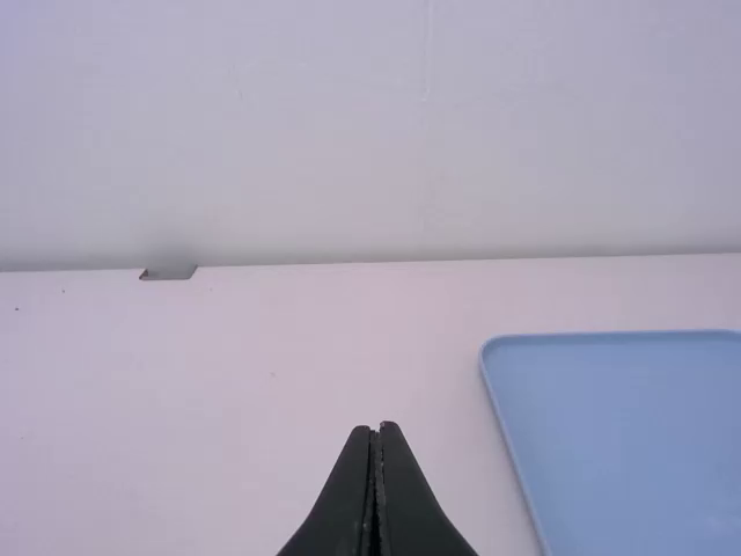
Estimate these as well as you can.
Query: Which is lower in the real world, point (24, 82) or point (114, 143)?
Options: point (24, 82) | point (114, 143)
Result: point (114, 143)
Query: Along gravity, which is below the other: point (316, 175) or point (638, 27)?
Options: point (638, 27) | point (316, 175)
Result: point (316, 175)
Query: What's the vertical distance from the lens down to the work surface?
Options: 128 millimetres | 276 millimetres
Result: 276 millimetres
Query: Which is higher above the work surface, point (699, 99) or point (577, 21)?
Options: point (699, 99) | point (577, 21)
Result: point (577, 21)
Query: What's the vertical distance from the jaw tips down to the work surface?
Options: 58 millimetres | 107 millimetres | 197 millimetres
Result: 197 millimetres
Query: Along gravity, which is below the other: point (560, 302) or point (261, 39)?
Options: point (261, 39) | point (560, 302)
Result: point (560, 302)
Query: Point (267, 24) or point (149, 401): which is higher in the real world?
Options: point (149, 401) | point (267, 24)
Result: point (267, 24)
